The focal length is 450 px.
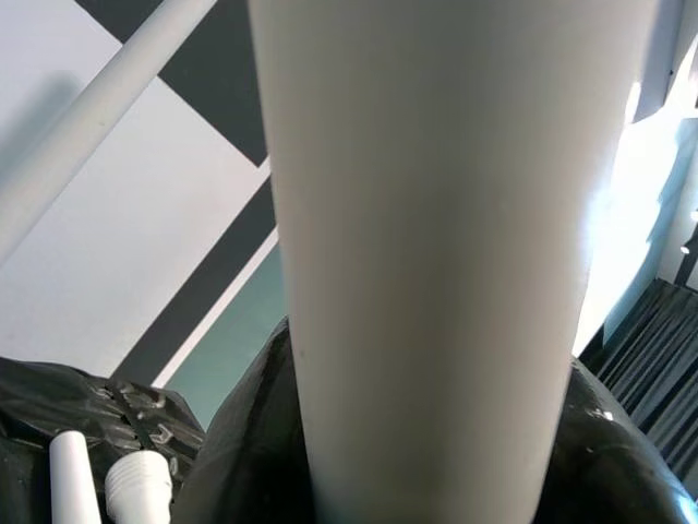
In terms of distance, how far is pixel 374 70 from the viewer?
43 mm

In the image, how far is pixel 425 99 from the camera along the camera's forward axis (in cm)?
4.3

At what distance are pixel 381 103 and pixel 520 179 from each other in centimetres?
1.7

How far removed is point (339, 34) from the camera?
1.70 inches

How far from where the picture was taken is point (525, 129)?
0.146ft

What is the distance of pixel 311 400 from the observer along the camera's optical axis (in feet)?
0.189

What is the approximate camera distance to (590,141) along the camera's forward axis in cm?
4.7

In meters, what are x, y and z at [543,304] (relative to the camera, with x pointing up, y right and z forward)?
(-0.005, 0.024, 0.054)

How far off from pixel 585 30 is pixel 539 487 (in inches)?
2.29

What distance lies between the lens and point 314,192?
0.167 ft

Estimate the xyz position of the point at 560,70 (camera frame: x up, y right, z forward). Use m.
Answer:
(0.020, 0.021, 0.043)

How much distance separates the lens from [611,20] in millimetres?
43

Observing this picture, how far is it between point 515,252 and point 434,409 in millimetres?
22

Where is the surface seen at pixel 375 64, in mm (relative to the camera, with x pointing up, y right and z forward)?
(20, 3, 43)

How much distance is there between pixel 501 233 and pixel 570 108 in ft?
0.048

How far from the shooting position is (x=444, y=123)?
4.4cm
